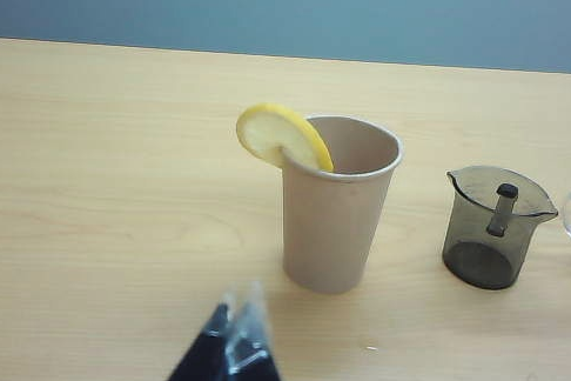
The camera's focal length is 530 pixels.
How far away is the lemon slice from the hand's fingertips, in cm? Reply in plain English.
Distance from the fingertips to the lemon slice: 19.8 cm.

